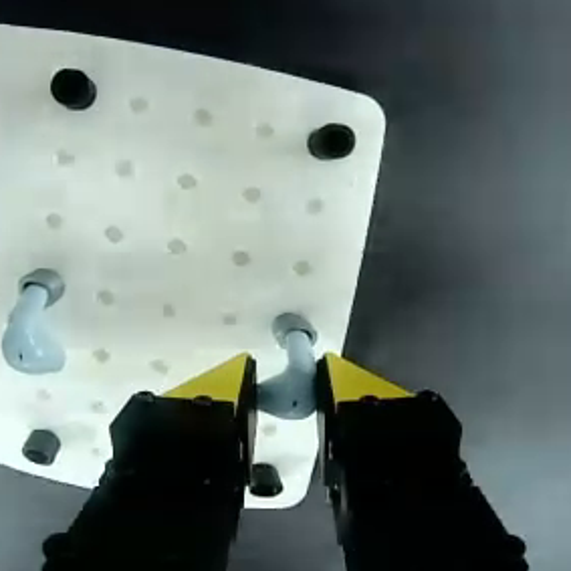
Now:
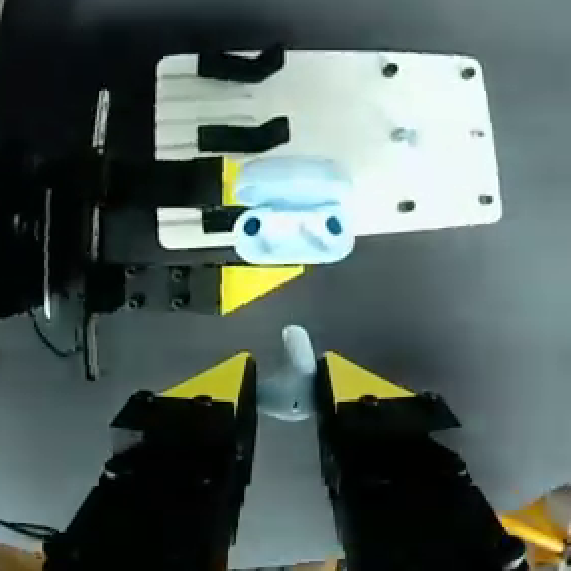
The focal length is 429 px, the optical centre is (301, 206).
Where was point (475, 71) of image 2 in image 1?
[355, 140]
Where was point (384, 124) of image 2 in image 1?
[21, 240]
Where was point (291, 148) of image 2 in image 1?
out of view
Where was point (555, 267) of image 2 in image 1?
hidden
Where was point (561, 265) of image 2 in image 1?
hidden
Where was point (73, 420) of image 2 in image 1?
out of view
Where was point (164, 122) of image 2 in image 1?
out of view
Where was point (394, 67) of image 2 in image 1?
[77, 86]
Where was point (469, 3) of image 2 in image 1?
out of view
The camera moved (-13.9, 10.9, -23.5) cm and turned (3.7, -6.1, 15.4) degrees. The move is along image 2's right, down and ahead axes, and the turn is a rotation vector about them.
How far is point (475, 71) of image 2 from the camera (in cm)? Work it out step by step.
Same point in image 1: (355, 140)
Lens distortion: too large to triangulate
Depth by eye: about 36.9 cm
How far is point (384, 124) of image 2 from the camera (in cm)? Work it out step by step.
Same point in image 1: (21, 240)
Lens distortion: too large to triangulate
Depth by eye: about 35.5 cm
